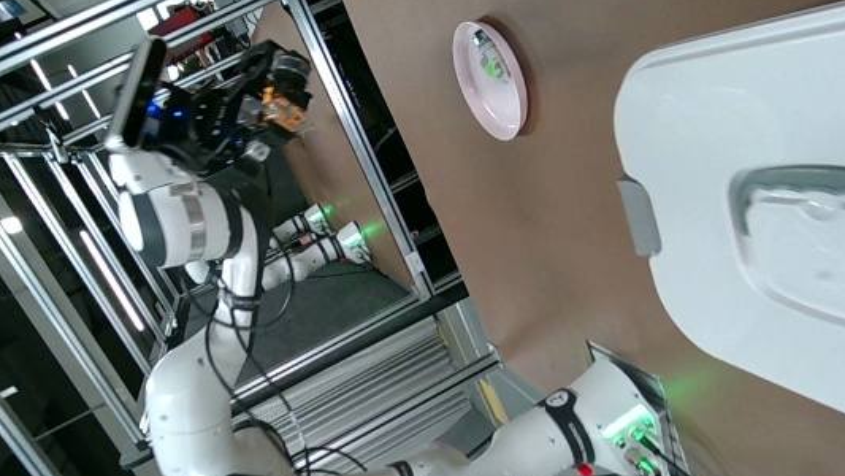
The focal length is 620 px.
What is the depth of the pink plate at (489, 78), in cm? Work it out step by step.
Physical span ≈ 17.9 cm
Edge pixels: (471, 21), (510, 138)
Span in pixels = sqrt((510 - 471)^2 + (138 - 21)^2) = 123 px
Depth = focal length * physical span / span in pixels = 620 * 17.9 / 123 = 90.2 cm
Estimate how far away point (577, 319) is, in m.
1.086
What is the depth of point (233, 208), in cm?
62.1
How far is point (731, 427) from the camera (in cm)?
79.7
